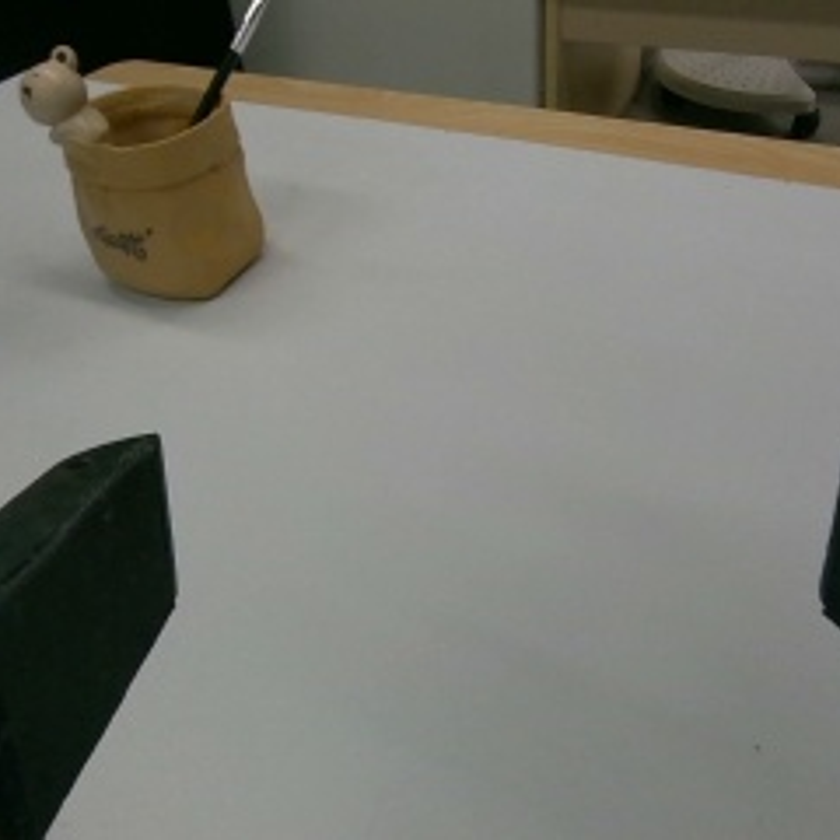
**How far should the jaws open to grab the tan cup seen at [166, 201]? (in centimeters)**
7.8 centimeters

